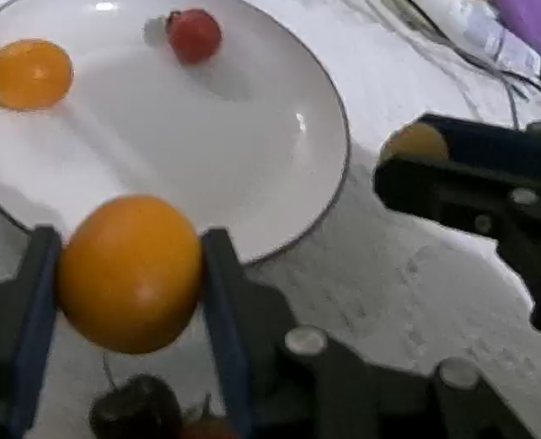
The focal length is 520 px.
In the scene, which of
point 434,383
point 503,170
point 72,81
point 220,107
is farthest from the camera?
point 220,107

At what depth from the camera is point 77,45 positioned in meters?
0.234

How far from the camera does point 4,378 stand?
7.1 cm

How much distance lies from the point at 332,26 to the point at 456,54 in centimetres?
10.4

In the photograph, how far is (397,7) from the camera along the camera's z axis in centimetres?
36.4

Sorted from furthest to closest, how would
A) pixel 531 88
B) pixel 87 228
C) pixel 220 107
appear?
1. pixel 531 88
2. pixel 220 107
3. pixel 87 228

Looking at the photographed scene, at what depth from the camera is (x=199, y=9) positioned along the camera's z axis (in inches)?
9.64

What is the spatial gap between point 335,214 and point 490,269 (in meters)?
0.095

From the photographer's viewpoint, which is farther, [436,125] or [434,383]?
[436,125]

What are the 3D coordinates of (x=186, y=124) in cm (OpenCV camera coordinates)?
(-3.9, -4.4, 23.6)

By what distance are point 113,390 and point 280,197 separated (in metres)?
0.109

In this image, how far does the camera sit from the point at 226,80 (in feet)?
0.848

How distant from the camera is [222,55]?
0.869ft

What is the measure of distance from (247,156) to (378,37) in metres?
0.163

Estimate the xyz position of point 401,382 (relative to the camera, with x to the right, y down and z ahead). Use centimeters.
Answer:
(2.4, 2.9, 8.6)

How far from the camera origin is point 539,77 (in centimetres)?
38.1

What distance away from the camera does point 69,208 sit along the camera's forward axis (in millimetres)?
191

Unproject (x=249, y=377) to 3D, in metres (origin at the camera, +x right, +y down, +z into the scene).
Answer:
(-0.002, 0.026, 0.081)

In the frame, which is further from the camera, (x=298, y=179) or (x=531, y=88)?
(x=531, y=88)

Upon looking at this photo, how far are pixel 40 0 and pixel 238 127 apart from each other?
0.117m

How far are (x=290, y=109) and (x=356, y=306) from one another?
0.101 metres

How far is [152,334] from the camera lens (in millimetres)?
101
